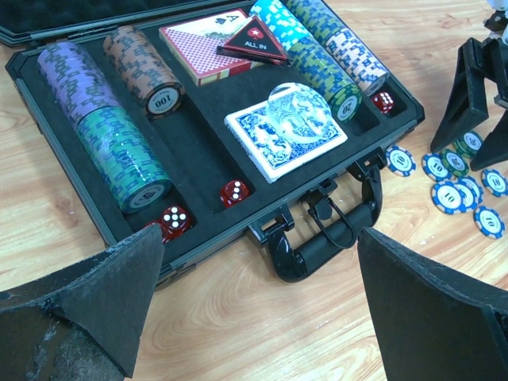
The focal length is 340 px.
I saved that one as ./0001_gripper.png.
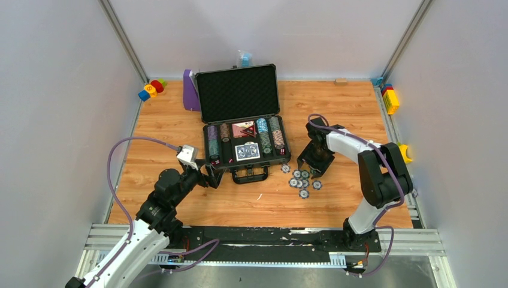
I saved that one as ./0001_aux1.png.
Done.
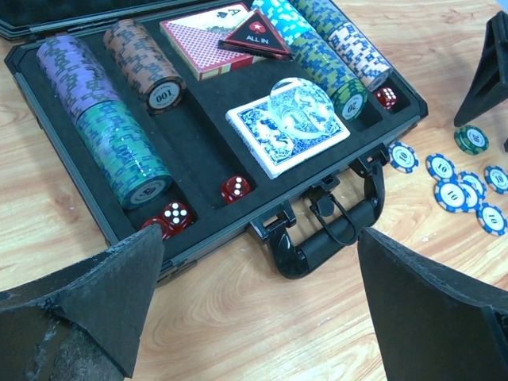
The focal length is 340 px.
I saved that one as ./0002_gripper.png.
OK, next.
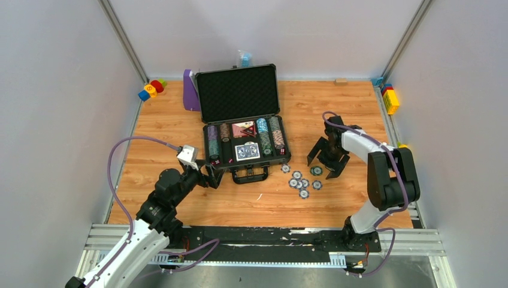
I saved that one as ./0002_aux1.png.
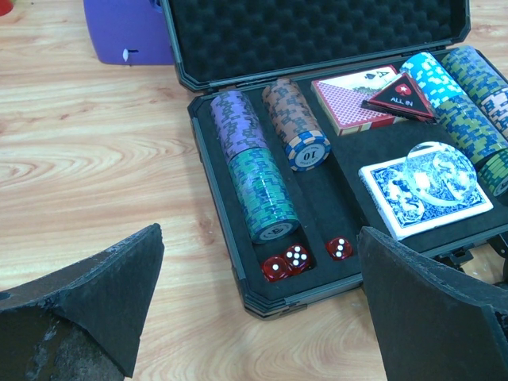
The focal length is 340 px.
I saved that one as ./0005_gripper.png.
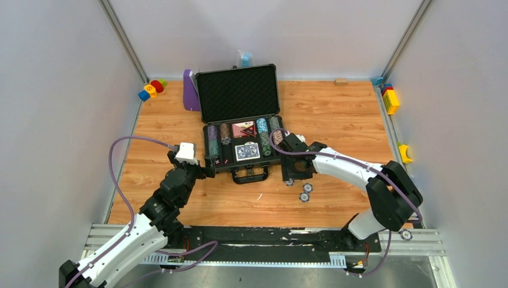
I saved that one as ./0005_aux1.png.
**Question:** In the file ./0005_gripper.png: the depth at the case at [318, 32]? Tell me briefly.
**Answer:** Roughly 0.363 metres.

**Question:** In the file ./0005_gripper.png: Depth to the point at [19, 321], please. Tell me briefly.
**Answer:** About 0.061 metres.

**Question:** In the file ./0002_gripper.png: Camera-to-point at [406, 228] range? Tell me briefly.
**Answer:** That's 0.343 metres.

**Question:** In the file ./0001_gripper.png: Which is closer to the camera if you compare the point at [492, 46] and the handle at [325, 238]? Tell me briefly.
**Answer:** The handle at [325, 238], by the look of it.

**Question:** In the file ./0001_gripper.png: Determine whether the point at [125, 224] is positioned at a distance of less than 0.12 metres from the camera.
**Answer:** No.

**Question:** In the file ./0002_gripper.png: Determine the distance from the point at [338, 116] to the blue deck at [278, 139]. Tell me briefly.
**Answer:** About 0.075 metres, straight-line.

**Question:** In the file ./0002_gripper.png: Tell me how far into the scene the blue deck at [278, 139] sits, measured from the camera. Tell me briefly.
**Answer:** I'd estimate 0.275 metres.

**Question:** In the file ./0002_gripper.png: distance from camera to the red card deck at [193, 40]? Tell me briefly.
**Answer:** Estimated at 0.299 metres.

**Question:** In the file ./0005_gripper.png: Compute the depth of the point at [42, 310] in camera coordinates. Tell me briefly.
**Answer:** Around 0.068 metres.

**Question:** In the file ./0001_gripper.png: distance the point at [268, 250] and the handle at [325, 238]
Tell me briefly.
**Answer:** That's roughly 0.057 metres.

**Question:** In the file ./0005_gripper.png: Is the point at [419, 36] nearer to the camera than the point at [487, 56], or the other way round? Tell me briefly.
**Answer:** I'd say the point at [419, 36].

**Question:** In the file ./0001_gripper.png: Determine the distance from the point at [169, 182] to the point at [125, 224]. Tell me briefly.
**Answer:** Roughly 0.041 metres in a straight line.

